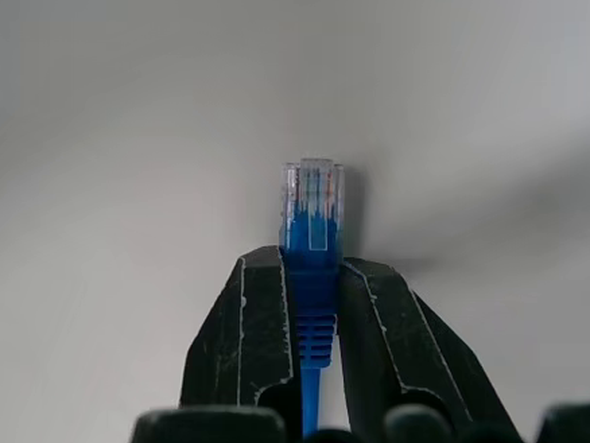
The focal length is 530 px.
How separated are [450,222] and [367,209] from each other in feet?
0.055

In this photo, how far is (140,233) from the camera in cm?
11.0

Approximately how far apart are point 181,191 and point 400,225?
4.5 centimetres

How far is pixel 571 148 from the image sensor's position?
0.344ft

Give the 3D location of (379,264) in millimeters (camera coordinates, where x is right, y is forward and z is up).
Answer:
(17, 106, -9)

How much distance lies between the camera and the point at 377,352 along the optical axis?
68 millimetres

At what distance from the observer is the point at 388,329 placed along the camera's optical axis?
2.81 inches

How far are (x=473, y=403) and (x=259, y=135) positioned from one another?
64mm

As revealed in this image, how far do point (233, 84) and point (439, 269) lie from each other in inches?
2.17

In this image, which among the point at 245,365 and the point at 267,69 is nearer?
the point at 245,365

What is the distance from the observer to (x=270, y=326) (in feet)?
0.227

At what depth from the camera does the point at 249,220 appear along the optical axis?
0.107 metres

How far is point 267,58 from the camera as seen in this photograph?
0.104 meters

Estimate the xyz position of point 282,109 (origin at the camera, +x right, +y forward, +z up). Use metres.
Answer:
(-0.003, 0.105, 0.022)

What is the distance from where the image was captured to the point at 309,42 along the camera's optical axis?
0.340ft

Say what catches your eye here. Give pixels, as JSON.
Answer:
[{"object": "blue cable", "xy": [313, 288]}]

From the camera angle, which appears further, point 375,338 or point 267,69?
point 267,69
